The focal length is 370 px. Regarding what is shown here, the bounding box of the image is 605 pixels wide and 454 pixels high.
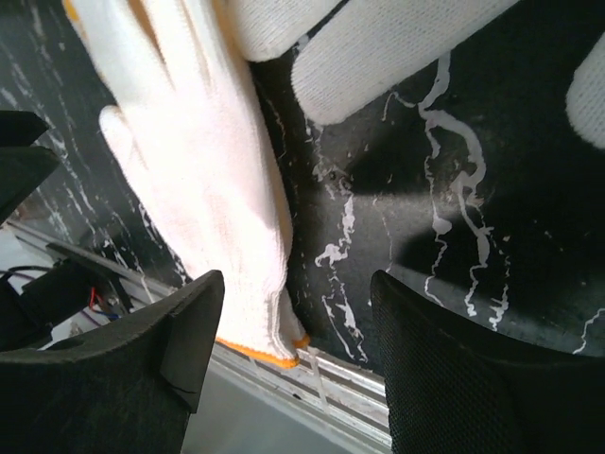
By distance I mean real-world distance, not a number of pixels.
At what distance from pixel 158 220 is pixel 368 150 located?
0.503 feet

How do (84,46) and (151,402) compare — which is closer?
(151,402)

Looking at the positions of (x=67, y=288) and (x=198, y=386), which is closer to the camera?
(x=198, y=386)

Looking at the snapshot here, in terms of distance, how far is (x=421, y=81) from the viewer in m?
0.11

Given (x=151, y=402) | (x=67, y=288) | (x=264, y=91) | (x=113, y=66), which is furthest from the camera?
(x=67, y=288)

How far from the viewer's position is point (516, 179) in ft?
0.36

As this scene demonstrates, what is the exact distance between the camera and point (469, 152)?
11.5 centimetres

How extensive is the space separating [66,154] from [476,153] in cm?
34.0

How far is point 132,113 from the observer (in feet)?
0.64

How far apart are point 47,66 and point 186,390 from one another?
27.2 cm

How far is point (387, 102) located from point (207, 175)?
9.6 centimetres

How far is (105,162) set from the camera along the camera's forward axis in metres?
0.28

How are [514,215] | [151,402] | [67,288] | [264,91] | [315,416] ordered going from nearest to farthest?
[151,402], [514,215], [264,91], [315,416], [67,288]

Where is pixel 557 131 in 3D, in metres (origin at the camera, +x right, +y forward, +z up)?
(0.068, 0.098, 0.027)

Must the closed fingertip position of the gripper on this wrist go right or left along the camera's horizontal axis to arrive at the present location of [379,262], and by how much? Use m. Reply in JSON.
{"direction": "right", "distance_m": 0.036}

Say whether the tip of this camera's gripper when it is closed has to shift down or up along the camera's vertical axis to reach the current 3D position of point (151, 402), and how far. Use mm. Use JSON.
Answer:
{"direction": "down", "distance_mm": 18}

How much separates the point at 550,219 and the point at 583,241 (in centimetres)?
1.1

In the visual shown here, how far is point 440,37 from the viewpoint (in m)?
0.10

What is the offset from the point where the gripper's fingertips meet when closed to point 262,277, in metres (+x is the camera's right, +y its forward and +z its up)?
(-0.018, 0.039, -0.004)

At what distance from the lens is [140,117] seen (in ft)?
0.63

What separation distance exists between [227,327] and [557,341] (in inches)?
7.05

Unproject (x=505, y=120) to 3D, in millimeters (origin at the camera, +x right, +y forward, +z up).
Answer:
(58, 105, 31)

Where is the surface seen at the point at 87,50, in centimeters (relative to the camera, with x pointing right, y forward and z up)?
(-12.9, 22.0, 10.8)

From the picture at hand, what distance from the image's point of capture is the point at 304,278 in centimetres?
20.1

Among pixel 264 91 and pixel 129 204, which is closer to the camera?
pixel 264 91

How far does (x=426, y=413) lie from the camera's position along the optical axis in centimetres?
8.6

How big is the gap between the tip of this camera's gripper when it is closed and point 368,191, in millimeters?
45
